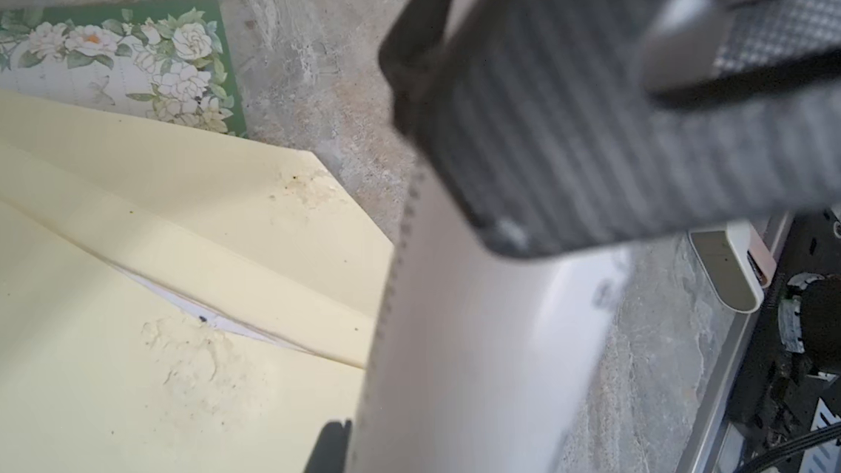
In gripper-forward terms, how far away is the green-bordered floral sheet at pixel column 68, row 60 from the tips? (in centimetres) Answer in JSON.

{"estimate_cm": 13.9}

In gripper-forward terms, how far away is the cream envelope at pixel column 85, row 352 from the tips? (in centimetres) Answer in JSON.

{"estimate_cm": 7.8}

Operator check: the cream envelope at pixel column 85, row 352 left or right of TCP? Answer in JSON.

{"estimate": "left"}

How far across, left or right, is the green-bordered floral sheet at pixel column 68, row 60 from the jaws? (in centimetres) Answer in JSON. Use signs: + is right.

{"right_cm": -12.6}

